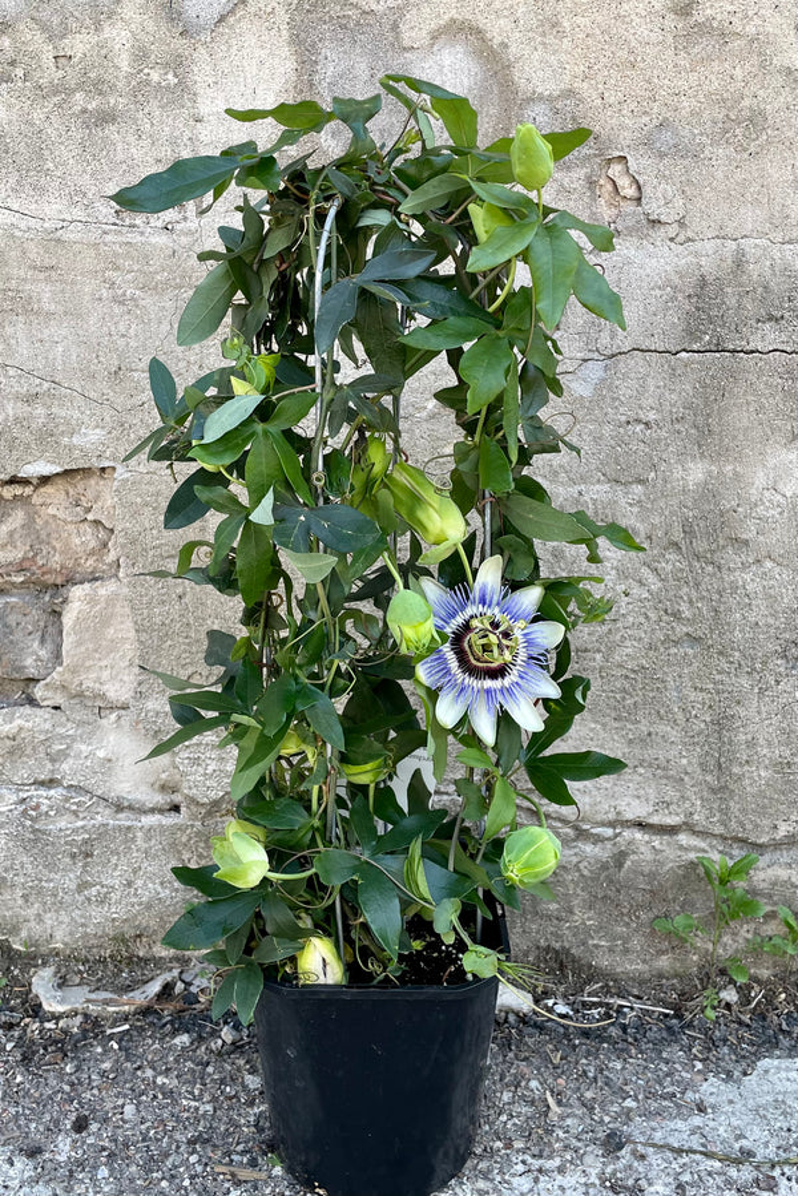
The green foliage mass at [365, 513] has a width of 242 millimeters.
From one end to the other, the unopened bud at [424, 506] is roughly 50 millimeters.
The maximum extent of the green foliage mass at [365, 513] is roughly 465 millimeters.
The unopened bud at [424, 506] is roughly 23 millimeters across.
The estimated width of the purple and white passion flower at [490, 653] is 94 millimeters.
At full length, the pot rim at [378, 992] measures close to 130 millimeters.
